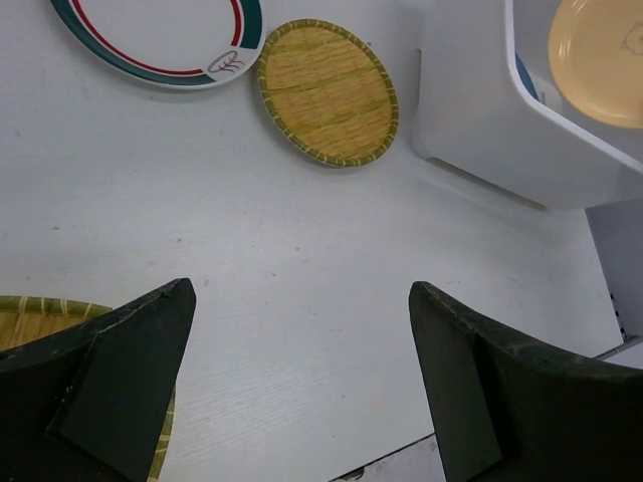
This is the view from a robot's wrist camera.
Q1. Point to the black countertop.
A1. Not in the image

